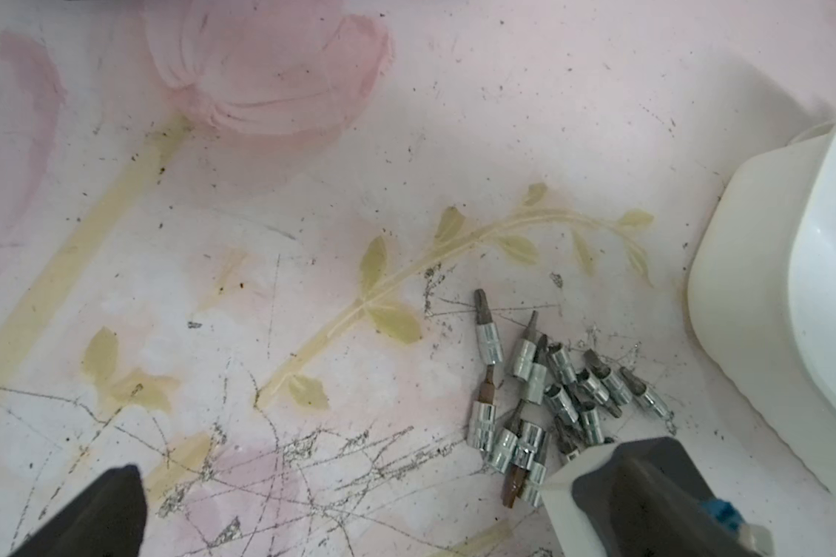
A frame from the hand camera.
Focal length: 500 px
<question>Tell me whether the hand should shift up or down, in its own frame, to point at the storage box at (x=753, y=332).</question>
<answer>In the tool frame, the vertical direction toward the storage box at (x=753, y=332) is down.</answer>
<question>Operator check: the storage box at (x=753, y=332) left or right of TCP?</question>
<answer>The storage box at (x=753, y=332) is positioned to the gripper's right.</answer>
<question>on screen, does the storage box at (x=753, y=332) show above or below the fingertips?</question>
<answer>In the photo, the storage box at (x=753, y=332) is above the fingertips.</answer>
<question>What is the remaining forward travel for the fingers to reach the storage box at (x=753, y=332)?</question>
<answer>Ignoring sideways offset, the storage box at (x=753, y=332) is ahead of the fingertips along the tool axis by 14.1 centimeters.</answer>
